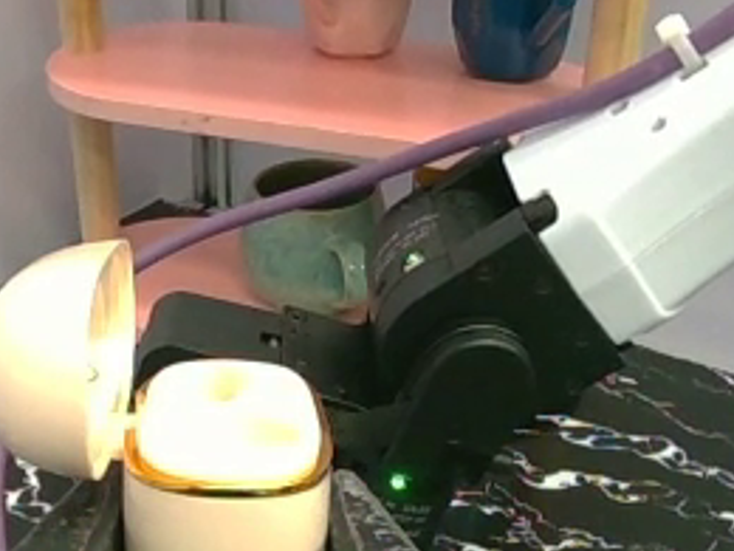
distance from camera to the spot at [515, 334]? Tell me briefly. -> From where the picture was taken, the spot at [515, 334] is about 32.7 centimeters away.
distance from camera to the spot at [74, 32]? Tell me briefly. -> From where the picture was taken, the spot at [74, 32] is about 76.9 centimeters away.
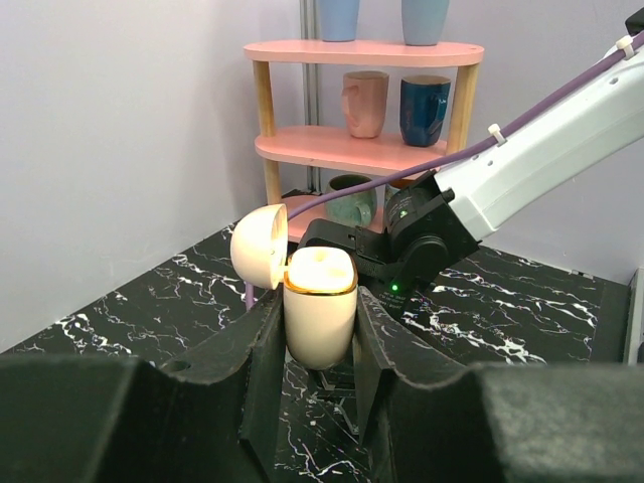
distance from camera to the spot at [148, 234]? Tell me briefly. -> From where the picture was taken, the spot at [148, 234] is about 72.0 centimeters away.
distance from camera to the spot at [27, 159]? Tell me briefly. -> From where the picture was taken, the spot at [27, 159] is about 52.6 centimeters away.
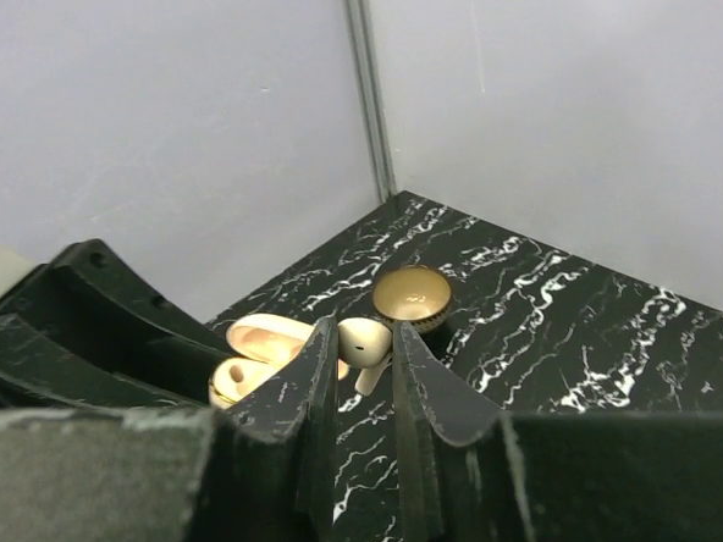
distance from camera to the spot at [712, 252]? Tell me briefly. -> From where the picture was taken, the spot at [712, 252] is about 57.4 centimeters away.
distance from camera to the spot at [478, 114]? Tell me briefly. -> From where the picture was taken, the spot at [478, 114] is about 71.9 centimeters away.
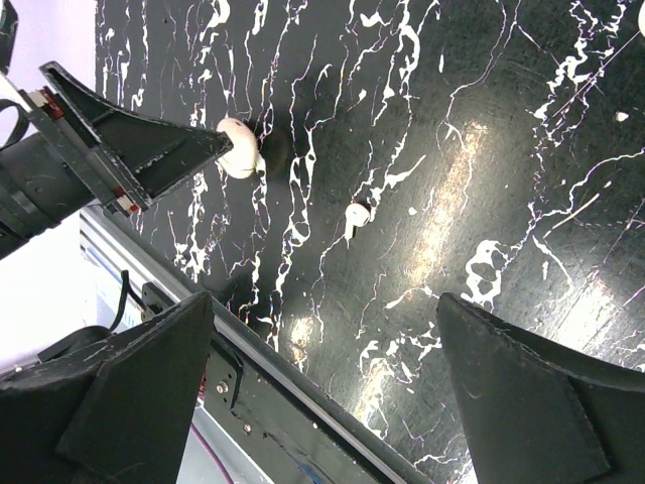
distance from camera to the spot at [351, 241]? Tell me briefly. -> From where the picture was taken, the spot at [351, 241] is about 31.5 centimeters away.
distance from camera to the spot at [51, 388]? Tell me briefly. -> From where the picture was taken, the spot at [51, 388] is about 6.4 centimeters away.
